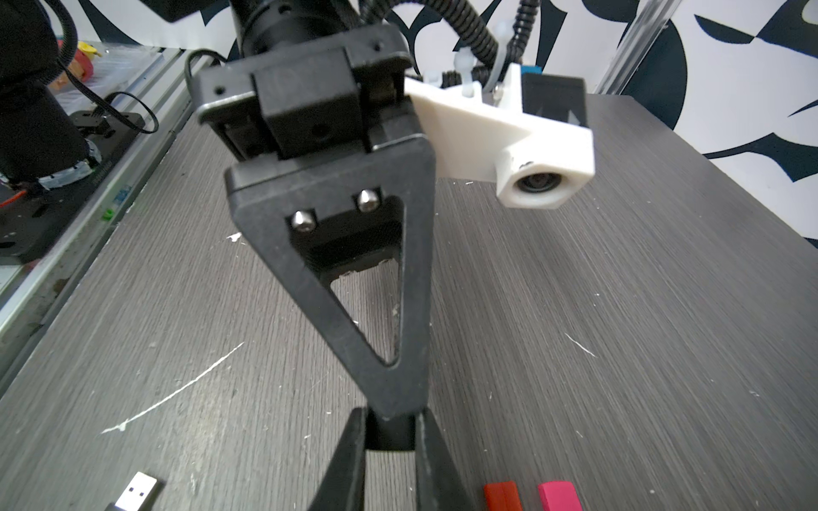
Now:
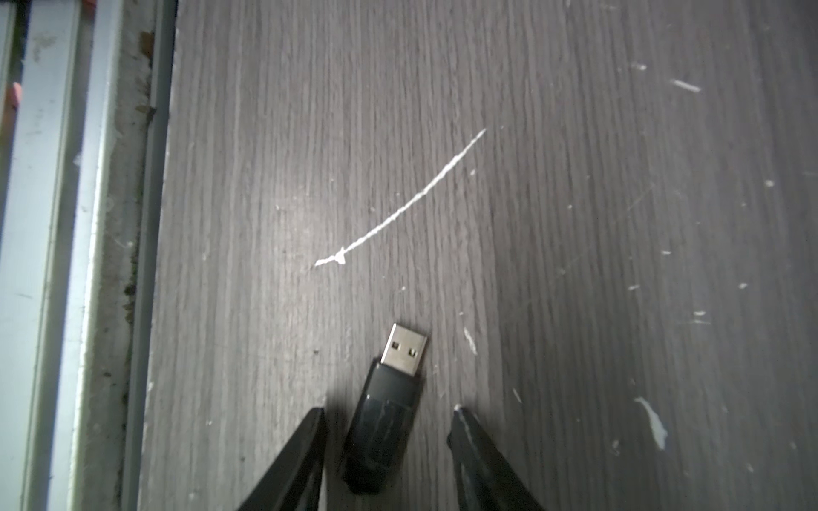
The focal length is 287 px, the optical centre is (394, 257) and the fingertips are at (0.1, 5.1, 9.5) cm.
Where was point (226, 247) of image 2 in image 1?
[40, 423]
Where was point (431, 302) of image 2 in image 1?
[175, 455]
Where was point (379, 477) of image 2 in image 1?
out of view
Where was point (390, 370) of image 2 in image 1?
[120, 508]
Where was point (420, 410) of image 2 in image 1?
out of view
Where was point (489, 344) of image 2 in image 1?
[206, 484]
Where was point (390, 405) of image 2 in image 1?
out of view
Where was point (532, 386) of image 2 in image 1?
out of view
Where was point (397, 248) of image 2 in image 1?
[165, 418]
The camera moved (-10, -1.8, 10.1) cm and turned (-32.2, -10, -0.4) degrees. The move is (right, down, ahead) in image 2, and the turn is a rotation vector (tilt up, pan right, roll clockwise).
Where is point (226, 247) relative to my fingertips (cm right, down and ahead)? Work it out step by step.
In image 1: (40, 423)
Lens distortion: small, but non-square pixels can throw off triangulation
Estimated depth ≈ 10.9 cm
Right of the camera = (x − centre x) × depth / focal length = (226 − 394) × 10.9 / 287 = -6.4 cm
Down from the camera = (y − centre y) × depth / focal length = (247 − 257) × 10.9 / 287 = -0.4 cm
Offset = (right, down, depth) − fingertips = (-6.4, -0.4, 10.9) − (0.1, 5.1, 9.5) = (-6.5, -5.5, 1.4) cm
Would the fingertips close on that exact spot? no
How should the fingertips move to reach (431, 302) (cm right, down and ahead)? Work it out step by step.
In image 1: (175, 455)
Lens distortion: small
With the camera's turn undone = (175, 455) rotated by (32.2, 10, 0.4) degrees = (273, 260)
Disparity in x = 273 − 431 = -158 px
Pixels from centre = 273 − 394 = -121 px
Depth = (focal length × move right − pixels from centre × move ahead) / disparity = (287 × (-10) − (-121) × 10.1) / (-158) = (-2870 − (-1222.1)) / (-158) = -1647.9 / (-158) = 10.4 cm
Right of the camera = (x − centre x) × depth / focal length = (431 − 394) × 10.4 / 287 = 1.3 cm
Down from the camera = (y − centre y) × depth / focal length = (302 − 257) × 10.4 / 287 = 1.6 cm
Offset = (right, down, depth) − fingertips = (1.3, 1.6, 10.4) − (0.1, 5.1, 9.5) = (1.2, -3.5, 0.9) cm
Would the fingertips close on that exact spot? no
